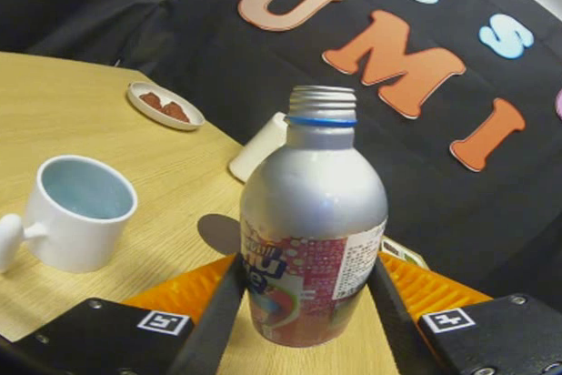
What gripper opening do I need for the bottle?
Roughly 2.5 inches.
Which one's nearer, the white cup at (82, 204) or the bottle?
The bottle.
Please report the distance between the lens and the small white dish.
Roughly 24.6 inches.
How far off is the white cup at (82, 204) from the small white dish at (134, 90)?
Roughly 20.5 inches.
